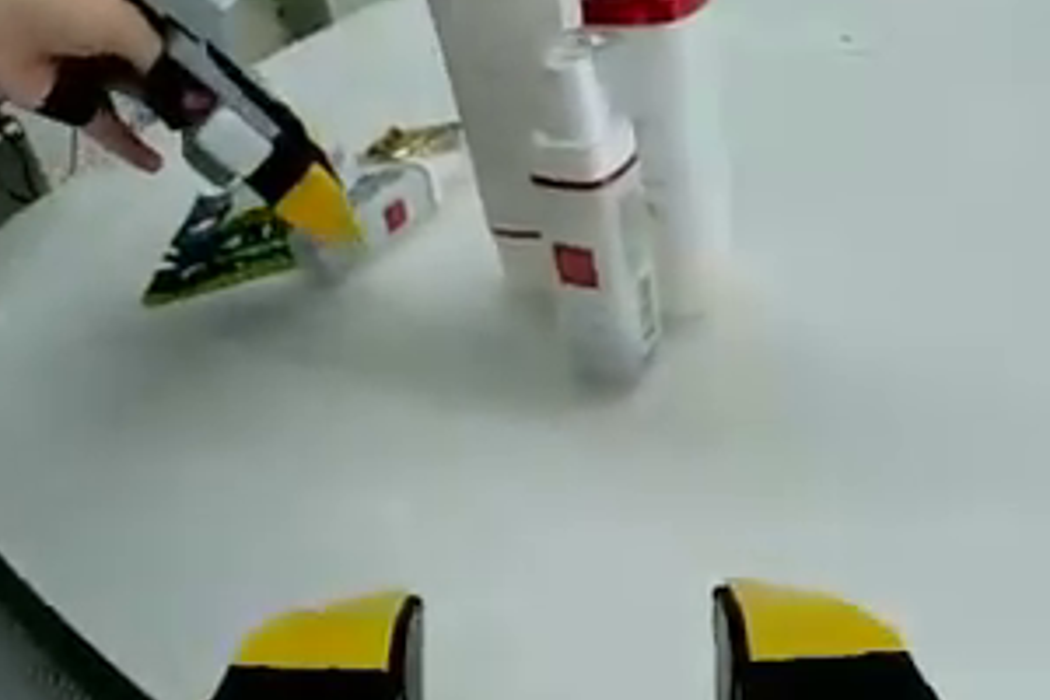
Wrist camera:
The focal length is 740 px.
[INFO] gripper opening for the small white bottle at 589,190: 33 millimetres
